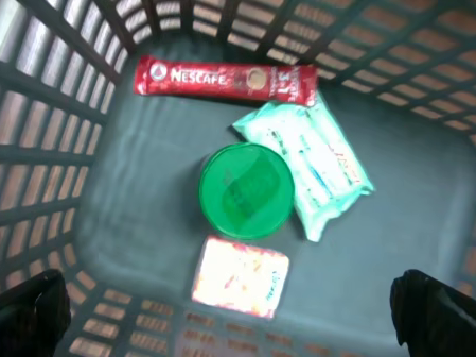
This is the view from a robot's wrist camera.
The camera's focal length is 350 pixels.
Q1. Find the true width of the green plastic lid.
A1. The green plastic lid is roughly 63 mm across.

Q2. Quick one: the green plastic lid or the pale-green plastic packet, which is farther out from the camera?
A2. Of the two, the pale-green plastic packet and the green plastic lid, the farther is the pale-green plastic packet.

